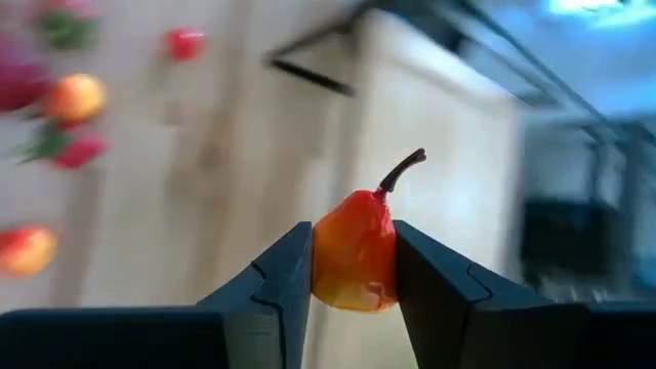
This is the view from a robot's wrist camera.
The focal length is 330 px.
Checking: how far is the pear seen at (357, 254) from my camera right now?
94 millimetres
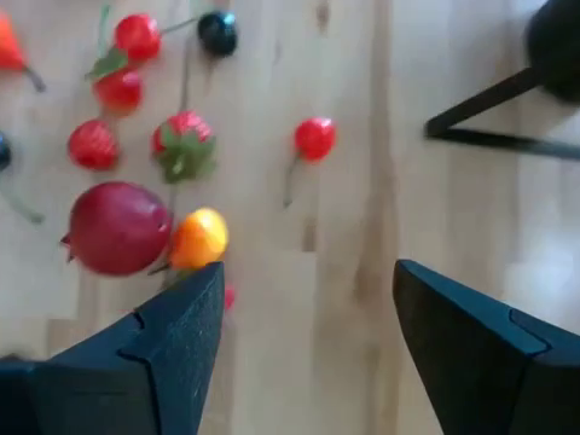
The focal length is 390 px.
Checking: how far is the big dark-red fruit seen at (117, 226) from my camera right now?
178 millimetres
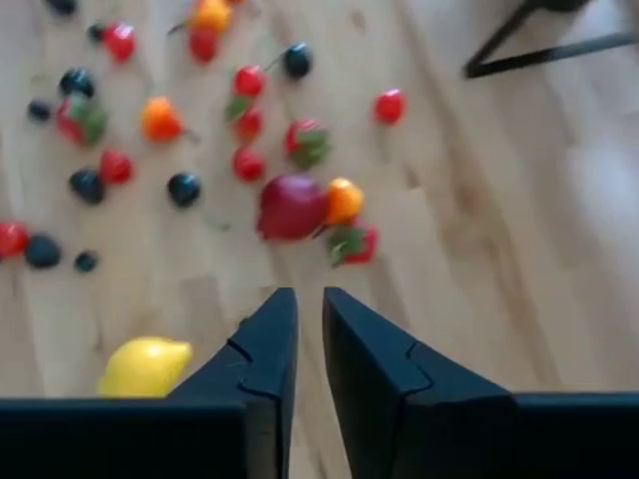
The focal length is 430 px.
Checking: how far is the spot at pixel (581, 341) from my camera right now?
355 millimetres
